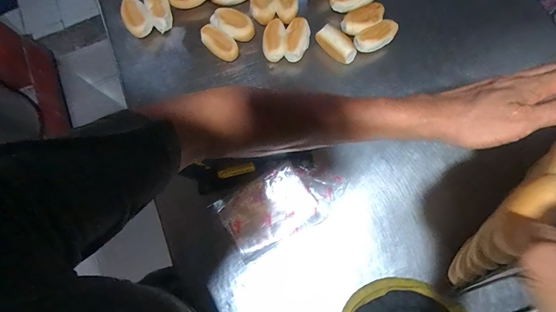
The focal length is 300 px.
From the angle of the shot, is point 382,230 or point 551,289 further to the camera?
point 382,230

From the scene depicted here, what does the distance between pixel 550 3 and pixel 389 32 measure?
0.663m

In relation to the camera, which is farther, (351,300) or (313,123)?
(351,300)

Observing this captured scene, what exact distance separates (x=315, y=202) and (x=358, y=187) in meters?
0.083

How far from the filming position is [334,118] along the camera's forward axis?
28.4cm

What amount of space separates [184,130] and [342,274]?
386 millimetres

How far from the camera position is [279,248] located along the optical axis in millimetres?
516

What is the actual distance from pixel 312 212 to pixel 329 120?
0.907ft

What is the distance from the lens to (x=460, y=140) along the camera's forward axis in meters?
0.267

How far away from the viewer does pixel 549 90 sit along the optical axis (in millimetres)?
259

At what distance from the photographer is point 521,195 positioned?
0.893 ft

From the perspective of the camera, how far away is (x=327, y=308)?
50.0 cm

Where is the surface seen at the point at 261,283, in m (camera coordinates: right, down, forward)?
(-0.028, 0.218, 0.509)

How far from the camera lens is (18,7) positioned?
5.325 feet

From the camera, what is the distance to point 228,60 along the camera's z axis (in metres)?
0.593

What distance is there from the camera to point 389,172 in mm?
540

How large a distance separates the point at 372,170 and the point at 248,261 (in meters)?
0.272

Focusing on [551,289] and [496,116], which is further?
[496,116]

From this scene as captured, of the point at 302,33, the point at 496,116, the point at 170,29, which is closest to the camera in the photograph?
the point at 496,116

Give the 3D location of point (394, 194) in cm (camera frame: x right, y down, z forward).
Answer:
(20.6, 6.9, 52.9)

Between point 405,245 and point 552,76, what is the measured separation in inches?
13.28

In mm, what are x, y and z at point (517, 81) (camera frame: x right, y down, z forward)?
(212, -66, 265)

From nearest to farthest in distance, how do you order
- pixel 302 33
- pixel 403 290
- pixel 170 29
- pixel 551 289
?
1. pixel 551 289
2. pixel 403 290
3. pixel 302 33
4. pixel 170 29
